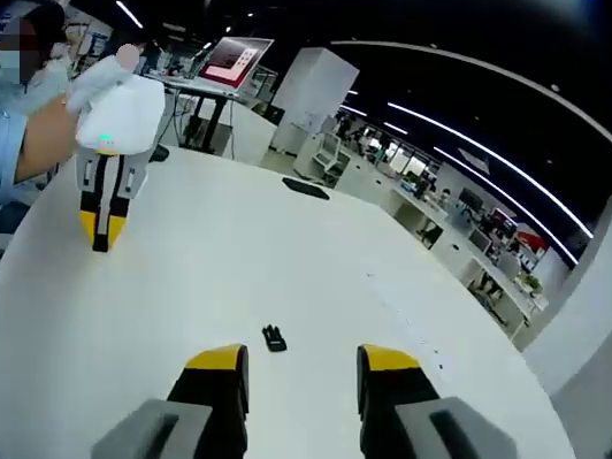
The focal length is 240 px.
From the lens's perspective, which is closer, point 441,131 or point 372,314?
point 372,314

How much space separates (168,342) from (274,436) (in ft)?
0.41

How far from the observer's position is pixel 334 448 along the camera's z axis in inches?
5.91

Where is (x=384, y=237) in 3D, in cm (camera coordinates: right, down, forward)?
(24.9, 2.4, 74.0)

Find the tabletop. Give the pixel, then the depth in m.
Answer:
[213,245], 0.322 m

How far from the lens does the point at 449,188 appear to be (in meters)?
4.09

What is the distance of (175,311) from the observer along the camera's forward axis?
0.675ft

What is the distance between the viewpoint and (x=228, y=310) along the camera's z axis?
243 millimetres

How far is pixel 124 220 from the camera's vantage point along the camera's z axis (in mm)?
216

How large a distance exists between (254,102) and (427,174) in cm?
376.1

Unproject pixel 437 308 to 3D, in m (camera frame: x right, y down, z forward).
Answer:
(0.315, 0.185, 0.494)

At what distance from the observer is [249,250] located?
13.98 inches

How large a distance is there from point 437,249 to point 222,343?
2.27 metres

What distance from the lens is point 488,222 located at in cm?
336.6

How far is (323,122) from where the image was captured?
12.539 ft

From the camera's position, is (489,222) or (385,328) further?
(489,222)

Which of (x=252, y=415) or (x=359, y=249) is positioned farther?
(x=359, y=249)

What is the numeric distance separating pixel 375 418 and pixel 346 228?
58.8cm
